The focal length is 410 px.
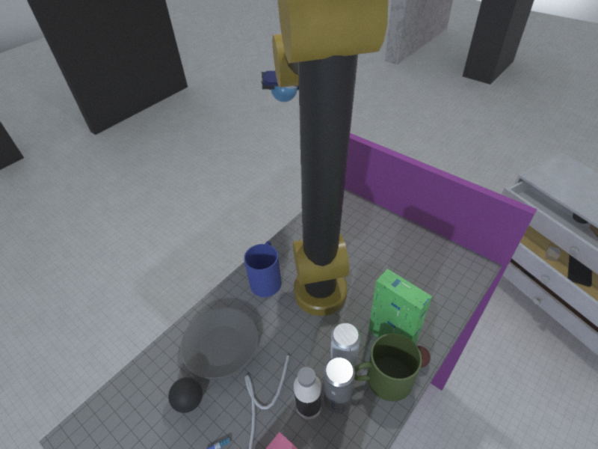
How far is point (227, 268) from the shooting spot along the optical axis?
6.553ft

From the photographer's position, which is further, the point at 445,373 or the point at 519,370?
the point at 519,370

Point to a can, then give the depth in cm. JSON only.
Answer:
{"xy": [338, 384], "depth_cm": 68.5}

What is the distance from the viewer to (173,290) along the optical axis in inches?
75.59

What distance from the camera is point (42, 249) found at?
7.014ft

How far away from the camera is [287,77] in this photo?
751mm

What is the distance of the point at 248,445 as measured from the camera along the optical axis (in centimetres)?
74.8

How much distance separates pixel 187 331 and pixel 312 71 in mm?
635

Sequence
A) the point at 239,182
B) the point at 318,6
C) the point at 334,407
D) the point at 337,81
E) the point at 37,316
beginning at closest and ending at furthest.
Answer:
1. the point at 318,6
2. the point at 337,81
3. the point at 334,407
4. the point at 37,316
5. the point at 239,182

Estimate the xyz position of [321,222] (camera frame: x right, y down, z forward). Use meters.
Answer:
(0.038, -0.003, 0.710)

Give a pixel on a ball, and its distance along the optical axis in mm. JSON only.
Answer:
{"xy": [185, 394], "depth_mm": 756}

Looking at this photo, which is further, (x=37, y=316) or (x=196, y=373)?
(x=37, y=316)

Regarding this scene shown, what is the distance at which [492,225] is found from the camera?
3.124 feet

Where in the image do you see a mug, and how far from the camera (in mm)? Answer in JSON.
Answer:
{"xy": [394, 364], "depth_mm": 838}

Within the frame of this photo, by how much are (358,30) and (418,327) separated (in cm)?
55.6

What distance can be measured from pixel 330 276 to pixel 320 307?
0.314ft

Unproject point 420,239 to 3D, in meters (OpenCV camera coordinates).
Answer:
(0.318, 0.040, 1.070)

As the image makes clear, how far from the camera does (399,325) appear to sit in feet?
2.607

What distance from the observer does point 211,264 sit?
2018mm

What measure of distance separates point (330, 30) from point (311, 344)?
2.124ft
